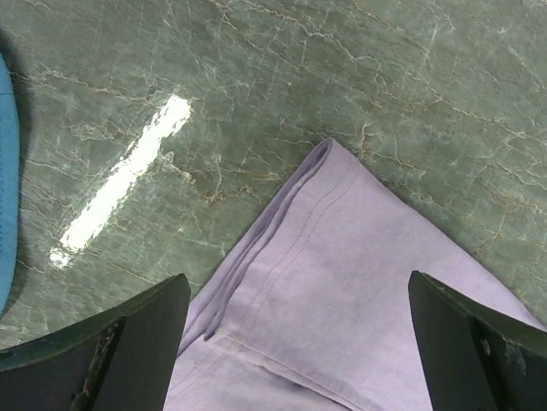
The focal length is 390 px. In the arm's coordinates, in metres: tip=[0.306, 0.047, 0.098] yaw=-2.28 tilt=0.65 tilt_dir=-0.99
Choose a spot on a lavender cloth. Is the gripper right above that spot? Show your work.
Lavender cloth: pixel (306, 379)
Where the gripper would land: (269, 230)
Gap right in the picture ~ 0.021 m
Gap up in the picture ~ -0.103 m
Picture right, in the arm's axes = (cos(yaw), sin(yaw)) = (cos(-2.28), sin(-2.28)) = (-0.651, -0.759)
Picture up, in the arm's axes = (-sin(yaw), cos(yaw)) = (0.759, -0.651)
Move = gap right * picture right + gap up * picture up = 0.021 * (-0.651, -0.759) + (-0.103) * (0.759, -0.651) = (-0.092, 0.051) m
Target = tip + move = (0.306, 0.047) + (-0.092, 0.051) = (0.214, 0.098) m
Length of the move = sqrt((-0.092)**2 + 0.051**2) = 0.105 m
Lined up (within 0.02 m)? 0.105 >= 0.02, so no
